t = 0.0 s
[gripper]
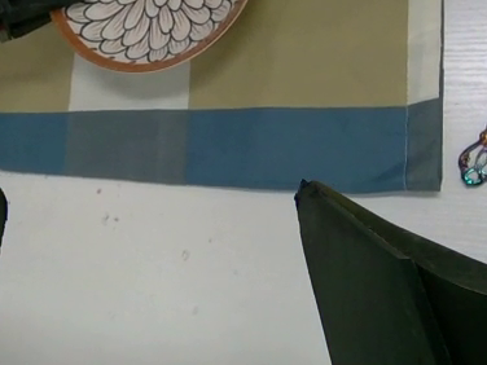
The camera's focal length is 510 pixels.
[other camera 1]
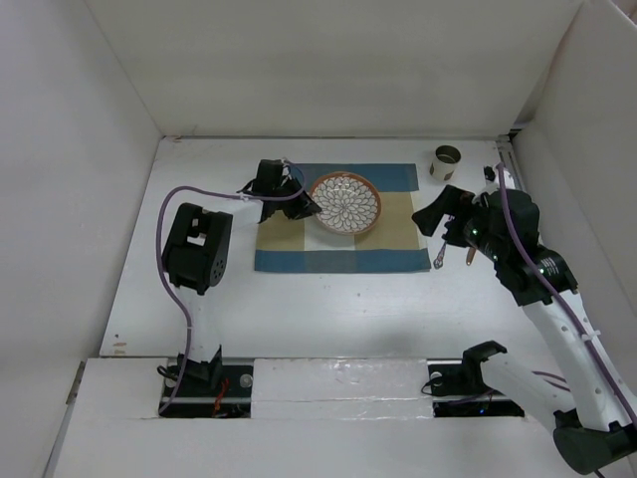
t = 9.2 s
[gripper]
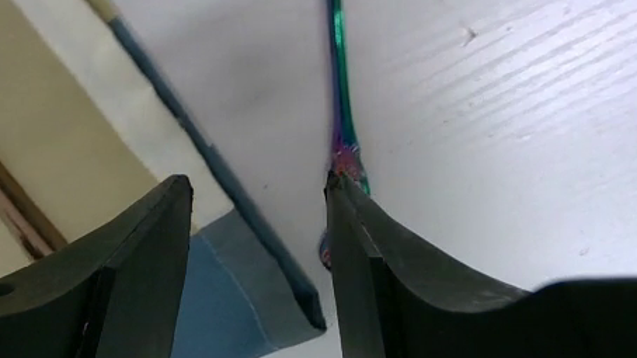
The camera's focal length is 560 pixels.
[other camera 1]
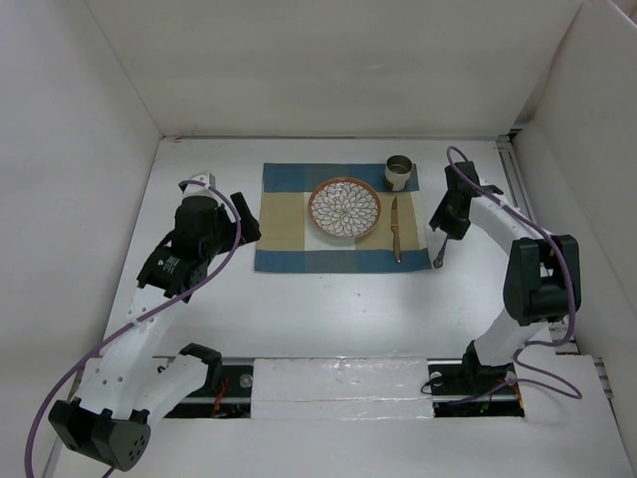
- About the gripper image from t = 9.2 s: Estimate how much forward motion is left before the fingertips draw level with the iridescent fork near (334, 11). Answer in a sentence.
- The forward distance from the fingertips along the approach axis to the iridescent fork near (334, 11) is 2.1 in.
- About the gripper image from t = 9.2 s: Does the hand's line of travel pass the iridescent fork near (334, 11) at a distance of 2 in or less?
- Yes.
